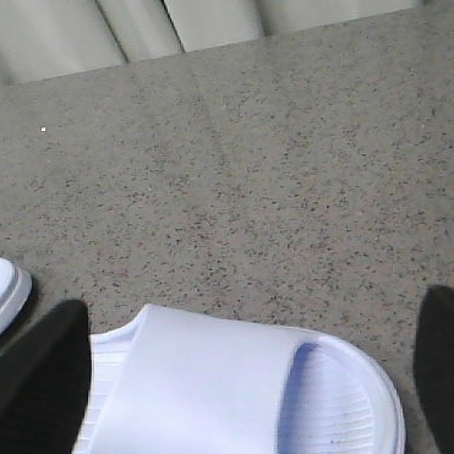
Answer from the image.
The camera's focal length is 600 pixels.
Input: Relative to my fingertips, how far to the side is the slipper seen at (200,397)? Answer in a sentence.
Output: The lateral move that lines the hand up with the slipper seen at (200,397) is 2.3 cm left.
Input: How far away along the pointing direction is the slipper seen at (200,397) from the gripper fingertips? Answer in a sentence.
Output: Ignoring sideways offset, the slipper seen at (200,397) is ahead of the fingertips along the gripper's pointing direction by 11.0 cm.
